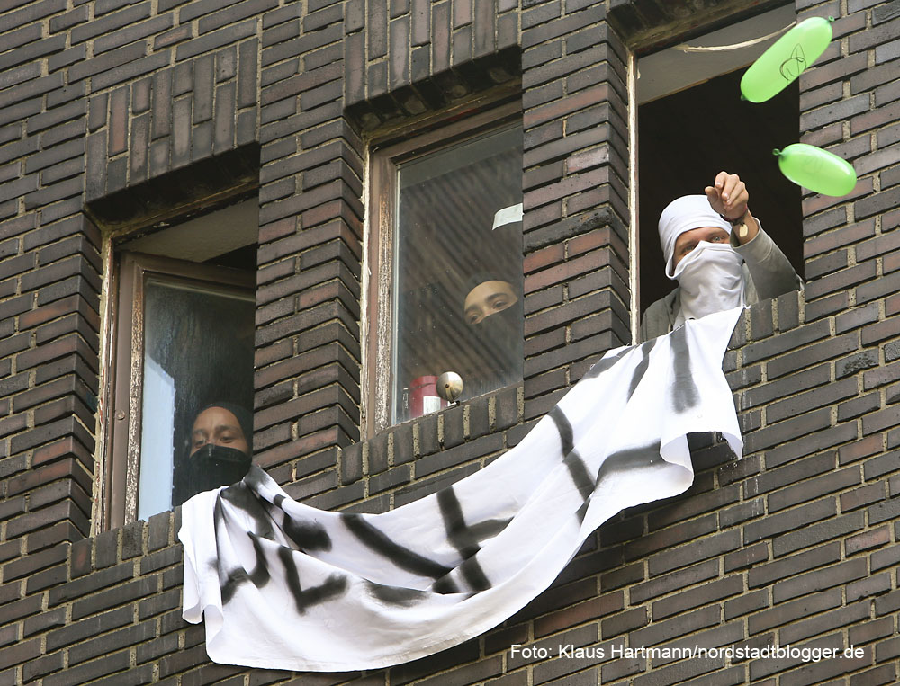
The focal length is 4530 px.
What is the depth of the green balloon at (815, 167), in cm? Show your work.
Opposite edges: (773, 151), (854, 186)
Physical span ≈ 31.5 cm
Span in pixels = √((854 − 773)² + (186 − 151)²) = 88 px
Distance = focal length × physical span ÷ span in pixels = 4530 × 31.5 ÷ 88 = 1621.5 cm
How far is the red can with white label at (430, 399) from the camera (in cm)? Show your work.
Opposite edges: (427, 375), (427, 414)
Physical span ≈ 16.3 cm
Span in pixels = 414 − 375 = 39 px
Distance = focal length × physical span ÷ span in pixels = 4530 × 16.3 ÷ 39 = 1893.3 cm
